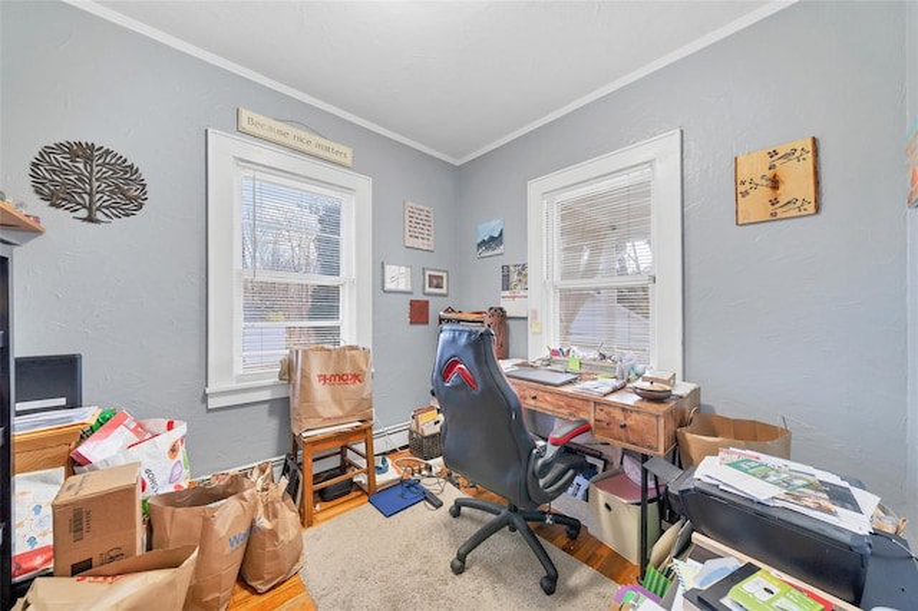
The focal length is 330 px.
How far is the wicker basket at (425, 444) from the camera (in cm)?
265.6
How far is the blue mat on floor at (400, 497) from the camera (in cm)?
209.0
